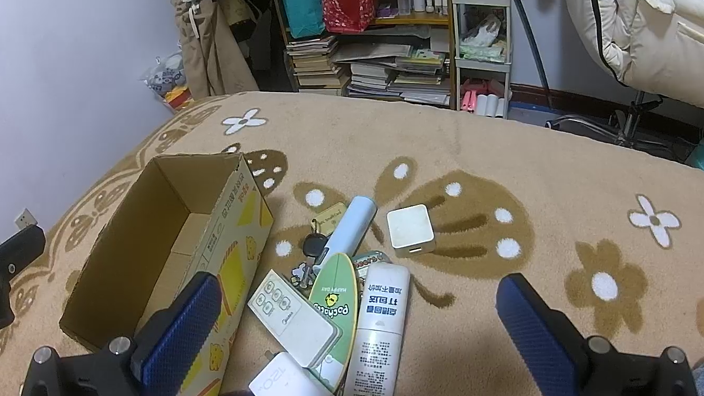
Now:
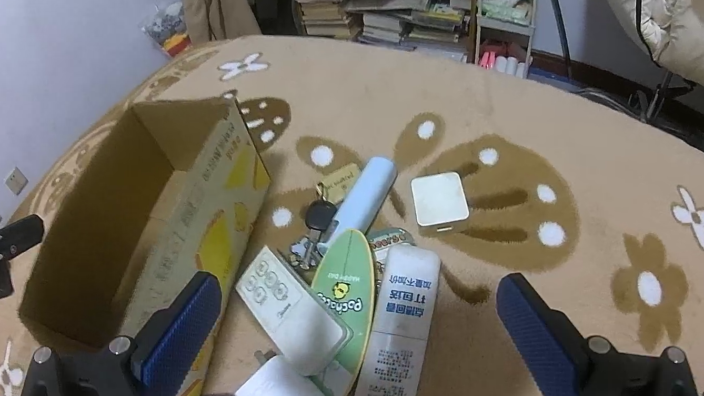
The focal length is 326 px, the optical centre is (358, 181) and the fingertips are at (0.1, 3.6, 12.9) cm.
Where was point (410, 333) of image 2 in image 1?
[387, 328]
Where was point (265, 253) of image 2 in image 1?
[271, 275]
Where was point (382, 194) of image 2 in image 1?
[364, 226]
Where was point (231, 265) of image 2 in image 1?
[244, 286]
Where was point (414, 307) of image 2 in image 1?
[388, 308]
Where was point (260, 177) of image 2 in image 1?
[264, 216]
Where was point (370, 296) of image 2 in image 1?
[354, 303]
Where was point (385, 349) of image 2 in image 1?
[367, 342]
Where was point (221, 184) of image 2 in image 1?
[235, 221]
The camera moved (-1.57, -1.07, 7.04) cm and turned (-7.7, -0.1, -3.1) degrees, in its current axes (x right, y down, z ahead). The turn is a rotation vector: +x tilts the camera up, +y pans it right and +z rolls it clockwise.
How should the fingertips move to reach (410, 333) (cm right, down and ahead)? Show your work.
Match in image 1: (387, 328)
Lens distortion: significant, but it mostly cancels in the depth
Without the rotation = (387, 328) rotated by (7.7, 0.1, 3.1) degrees = (380, 279)
Shift in y = 279 − 333 = -54 px
Pixels from centre = 279 − 181 = 98 px
Depth = (focal length × move down − pixels from centre × move ahead) ÷ shift = (326 × (-1.07) − 98 × 7.04) ÷ (-54) = (-348.82 − 689.92) ÷ (-54) = -1038.74 ÷ (-54) = 19.2 cm
Right of the camera ≈ 3.4 cm
Down from the camera ≈ 9.7 cm
Offset = (right, down, depth) − fingertips = (3.4, 9.7, 19.2) − (0.1, 3.6, 12.9) = (3.3, 6.1, 6.3) cm
Between the fingers? no
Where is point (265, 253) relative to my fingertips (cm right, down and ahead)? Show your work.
Match in image 1: (271, 275)
Lens distortion: too large to triangulate
Depth ≈ 25.5 cm
Right of the camera ≈ -7.6 cm
Down from the camera ≈ 5.9 cm
Offset = (right, down, depth) − fingertips = (-7.6, 5.9, 25.5) − (0.1, 3.6, 12.9) = (-7.7, 2.3, 12.6) cm
Between the fingers? no
